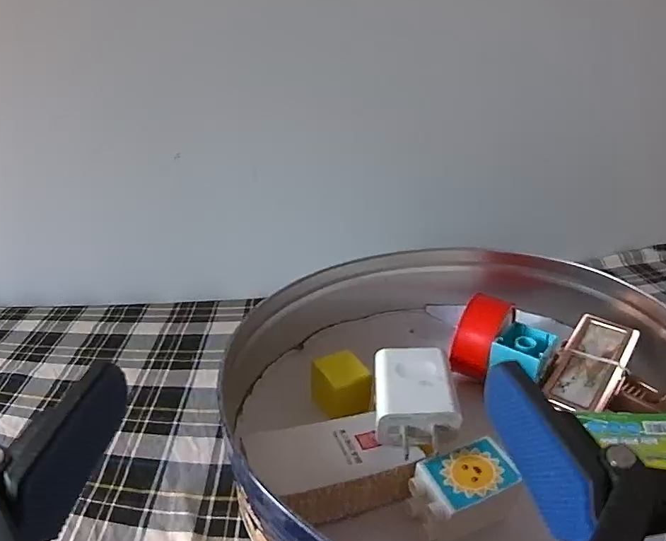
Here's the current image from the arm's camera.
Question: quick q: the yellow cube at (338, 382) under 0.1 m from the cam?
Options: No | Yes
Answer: No

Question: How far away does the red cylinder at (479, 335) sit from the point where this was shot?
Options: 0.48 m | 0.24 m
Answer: 0.24 m

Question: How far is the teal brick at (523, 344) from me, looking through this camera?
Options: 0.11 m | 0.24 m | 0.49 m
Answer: 0.24 m

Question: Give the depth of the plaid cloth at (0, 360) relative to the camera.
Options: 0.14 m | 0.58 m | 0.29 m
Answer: 0.29 m

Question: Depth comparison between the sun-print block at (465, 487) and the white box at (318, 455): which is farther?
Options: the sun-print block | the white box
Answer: the white box

